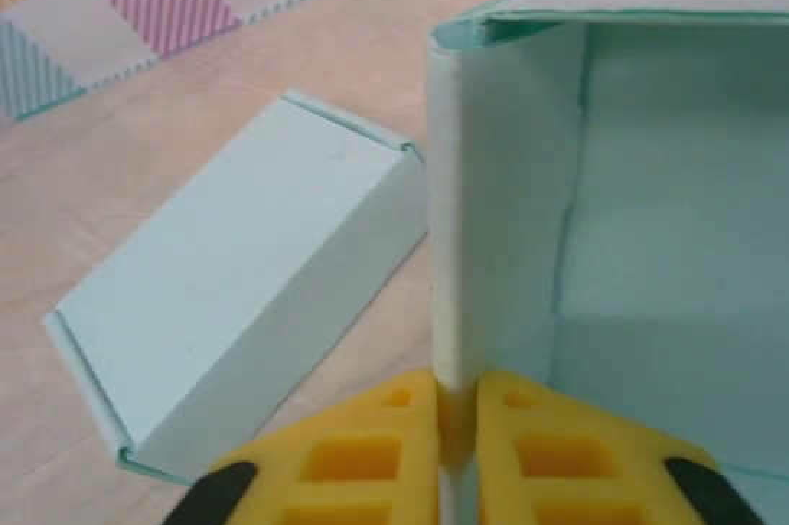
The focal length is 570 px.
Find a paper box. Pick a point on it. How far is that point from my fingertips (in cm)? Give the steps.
Where the fingertips would meet: pixel (458, 402), depth ≈ 9.3 cm
Paper box: pixel (196, 326), depth ≈ 21.2 cm
Ahead = object depth - fingertip depth = 21.2 - 9.3 = 11.9 cm
Right of the fingertips ≈ -9.7 cm
Down from the fingertips ≈ 1.7 cm
Distance = √(ahead² + right² + down²) = √(11.9² + (-9.7)² + 1.7²) = 15.4 cm
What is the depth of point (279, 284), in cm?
21.0
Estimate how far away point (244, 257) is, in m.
0.23
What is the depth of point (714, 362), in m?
0.13
